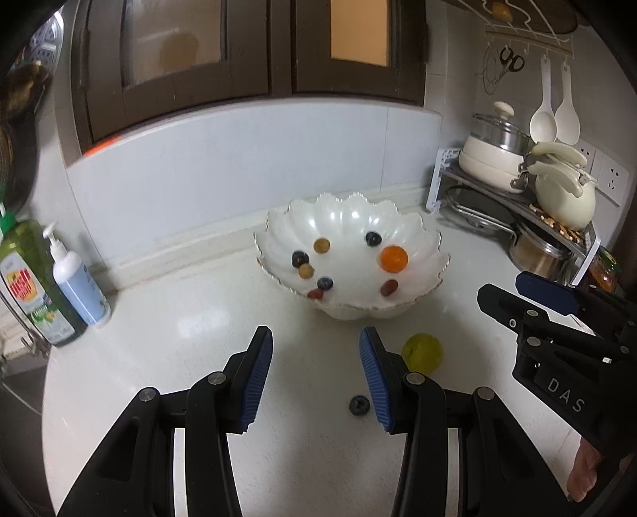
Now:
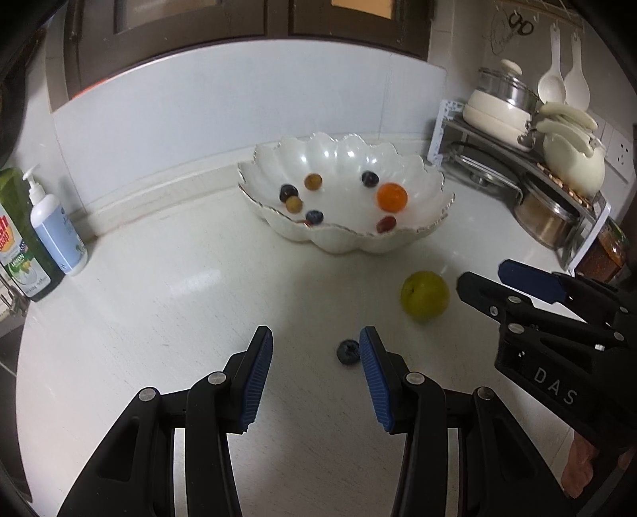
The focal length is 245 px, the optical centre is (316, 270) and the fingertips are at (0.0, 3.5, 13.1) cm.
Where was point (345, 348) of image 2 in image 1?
[356, 402]
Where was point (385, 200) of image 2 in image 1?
[387, 262]
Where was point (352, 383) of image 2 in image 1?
[362, 430]
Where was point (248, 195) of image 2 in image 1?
[264, 267]
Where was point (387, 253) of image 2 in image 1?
[390, 319]
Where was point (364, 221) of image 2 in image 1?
[370, 285]
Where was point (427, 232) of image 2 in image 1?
[425, 296]
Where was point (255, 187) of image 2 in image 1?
[270, 255]
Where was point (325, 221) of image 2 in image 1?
[334, 287]
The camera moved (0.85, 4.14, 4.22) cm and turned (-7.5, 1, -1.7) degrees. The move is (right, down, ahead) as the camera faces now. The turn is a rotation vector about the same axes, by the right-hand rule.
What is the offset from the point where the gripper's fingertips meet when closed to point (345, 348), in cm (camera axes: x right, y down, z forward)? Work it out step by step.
Same point in image 1: (356, 402)
Lens distortion: too large to triangulate
Depth ~ 19.6 cm
Right of the camera ~ 2.5 cm
Down from the camera ~ 6.5 cm
Offset = (right, down, depth) - fingertips = (2.5, 6.5, 19.6) - (0.0, 3.5, 13.1) = (2.5, 3.0, 6.5) cm
Would closing now pinch that exact spot? no
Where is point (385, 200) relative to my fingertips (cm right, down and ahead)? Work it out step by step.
Same point in image 1: (387, 262)
Lens distortion: too large to triangulate
Depth ~ 32.2 cm
Right of the camera ~ 9.6 cm
Down from the camera ~ -9.7 cm
Offset = (right, down, depth) - fingertips = (9.6, -9.7, 32.2) - (0.0, 3.5, 13.1) = (9.6, -13.2, 19.1) cm
Would closing now pinch that exact spot? no
